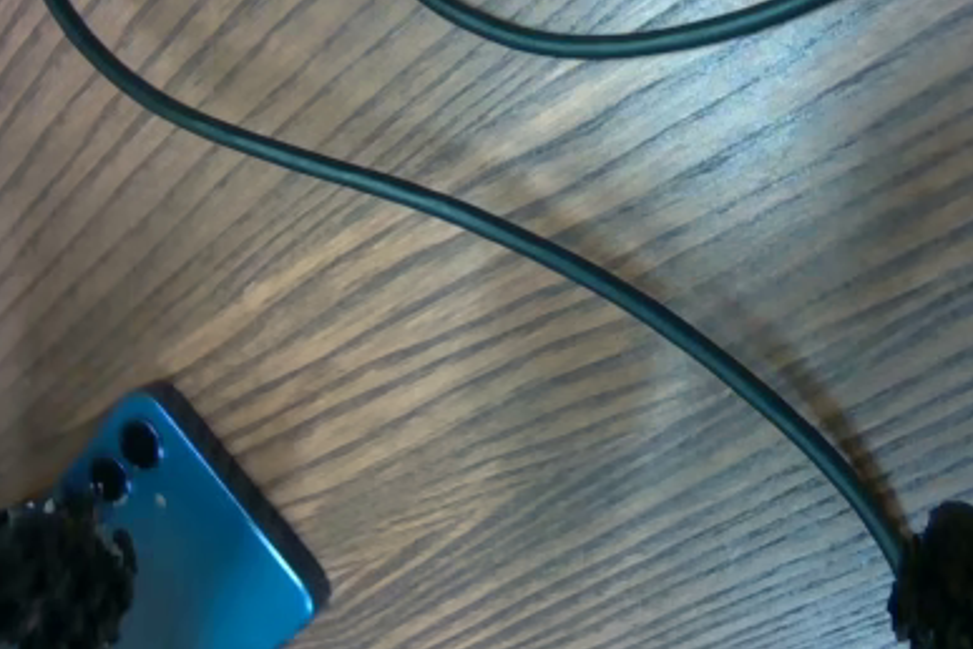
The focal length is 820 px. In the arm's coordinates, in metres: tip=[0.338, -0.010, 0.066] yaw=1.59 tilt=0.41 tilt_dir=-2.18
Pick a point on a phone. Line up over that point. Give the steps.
Phone: at (230, 584)
Where the gripper would land: (652, 348)
Offset right in the picture ≈ -0.105 m
Offset up in the picture ≈ -0.075 m
Picture right, in the arm's axes = (cos(yaw), sin(yaw)) = (cos(1.59), sin(1.59)) = (-0.019, 1.000)
Picture up, in the arm's axes = (-sin(yaw), cos(yaw)) = (-1.000, -0.019)
Move = offset right * picture right + offset up * picture up = -0.105 * (-0.019, 1.000) + (-0.075) * (-1.000, -0.019) = (0.077, -0.104) m
Goal = tip + move = (0.338, -0.010) + (0.077, -0.104) = (0.415, -0.114) m
Length of the move = sqrt(0.077^2 + (-0.104)^2) = 0.129 m
Lined up already (within 0.02 m)? 0.129 >= 0.02, so no
